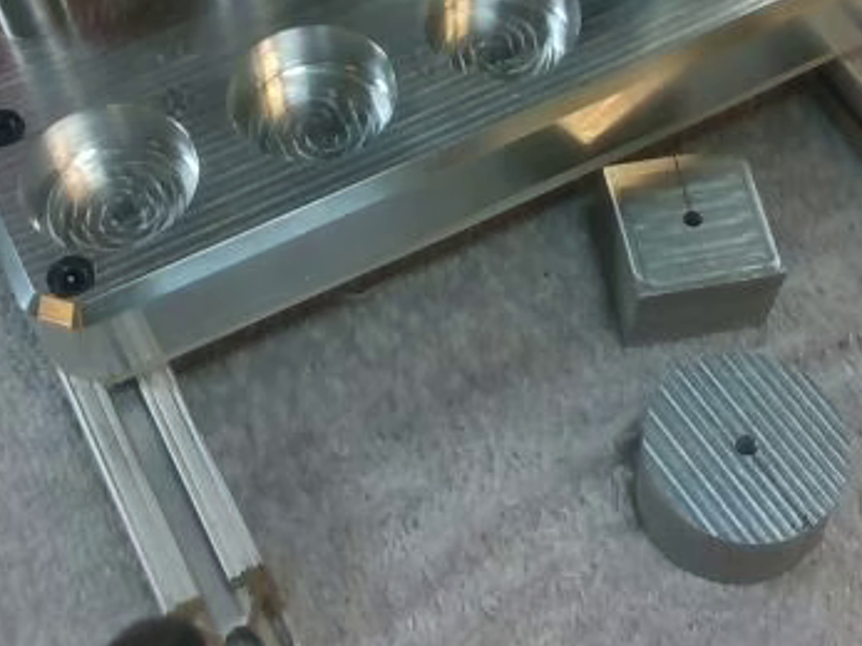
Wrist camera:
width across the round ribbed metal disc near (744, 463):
47 mm
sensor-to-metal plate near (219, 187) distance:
356 mm
